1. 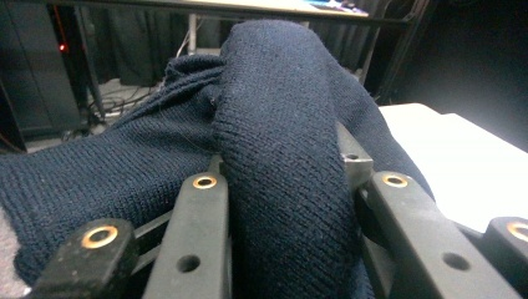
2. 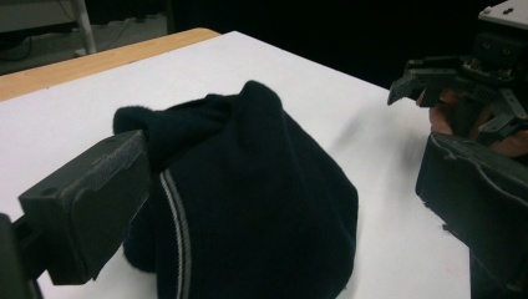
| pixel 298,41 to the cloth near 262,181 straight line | 1.2 m |
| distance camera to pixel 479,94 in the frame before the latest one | 1.3 m |
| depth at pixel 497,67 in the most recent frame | 0.3 m |
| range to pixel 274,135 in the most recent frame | 0.2 m |
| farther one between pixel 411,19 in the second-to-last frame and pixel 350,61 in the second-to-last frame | Pixel 350,61 in the second-to-last frame |
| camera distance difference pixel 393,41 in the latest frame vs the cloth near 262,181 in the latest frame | 0.9 m |
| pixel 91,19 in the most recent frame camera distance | 2.0 m |
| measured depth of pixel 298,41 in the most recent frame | 1.2 m |
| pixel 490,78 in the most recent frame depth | 0.3 m |
